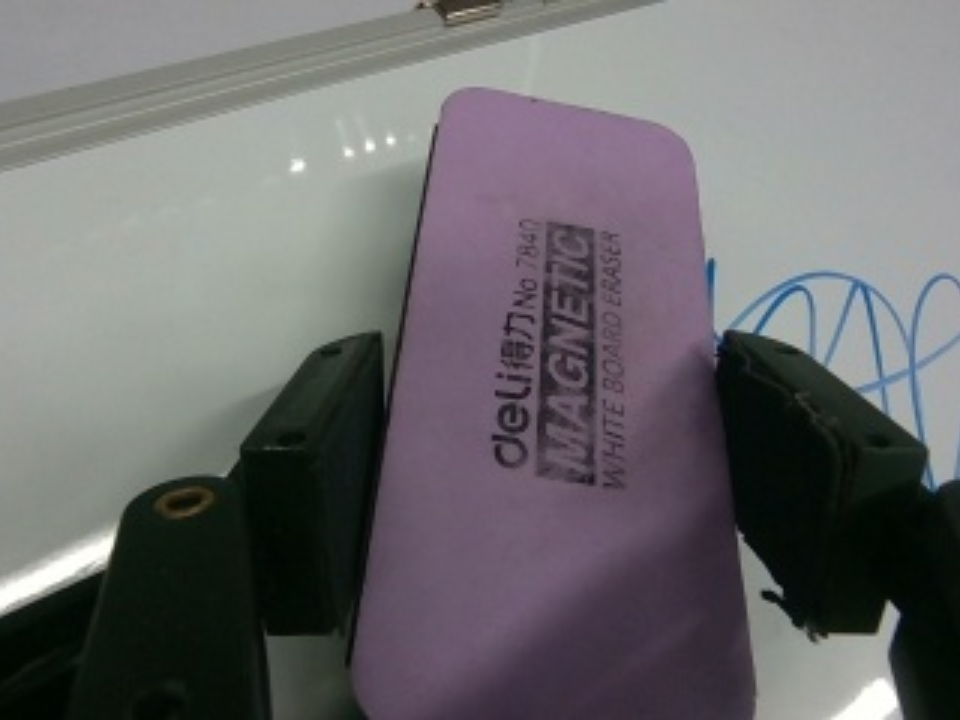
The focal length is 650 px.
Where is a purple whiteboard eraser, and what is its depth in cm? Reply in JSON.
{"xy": [553, 601], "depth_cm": 7.6}
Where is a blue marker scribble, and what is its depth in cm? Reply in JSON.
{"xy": [790, 295], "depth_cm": 15.4}
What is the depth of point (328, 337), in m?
0.128
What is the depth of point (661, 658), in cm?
7.5
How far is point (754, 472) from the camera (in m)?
0.082
